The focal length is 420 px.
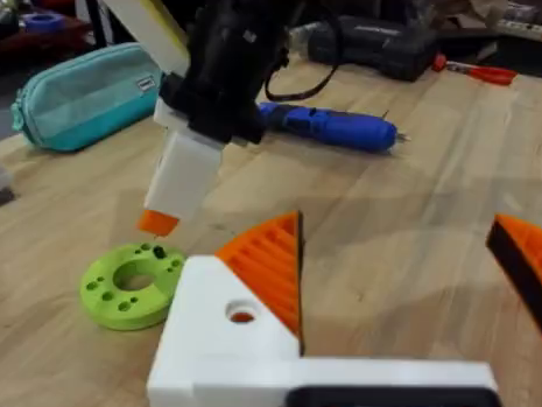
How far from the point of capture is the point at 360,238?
432 mm

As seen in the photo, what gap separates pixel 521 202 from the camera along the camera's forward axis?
481 mm

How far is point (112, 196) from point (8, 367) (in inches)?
8.51

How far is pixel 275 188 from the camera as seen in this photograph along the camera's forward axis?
50.6cm

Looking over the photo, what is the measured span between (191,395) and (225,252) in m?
0.063

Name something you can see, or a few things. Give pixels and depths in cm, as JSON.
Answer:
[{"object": "teal pouch", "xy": [89, 95], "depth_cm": 59.1}]

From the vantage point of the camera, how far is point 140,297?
1.141 ft

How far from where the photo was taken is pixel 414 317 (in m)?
0.350

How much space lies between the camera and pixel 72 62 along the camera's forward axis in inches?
22.71

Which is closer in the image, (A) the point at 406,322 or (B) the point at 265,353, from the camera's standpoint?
(B) the point at 265,353

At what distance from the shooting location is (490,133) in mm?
621

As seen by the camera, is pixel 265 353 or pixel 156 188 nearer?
pixel 265 353

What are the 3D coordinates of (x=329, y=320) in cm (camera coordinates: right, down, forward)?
(4.9, 9.7, 35.0)

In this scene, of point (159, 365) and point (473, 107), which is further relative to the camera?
point (473, 107)

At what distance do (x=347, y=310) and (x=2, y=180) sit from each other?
39.2 cm

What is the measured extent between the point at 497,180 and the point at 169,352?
1.659 feet

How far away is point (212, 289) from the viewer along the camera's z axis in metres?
0.153

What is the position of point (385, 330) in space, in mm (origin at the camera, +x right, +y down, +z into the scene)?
(93, 104, 340)
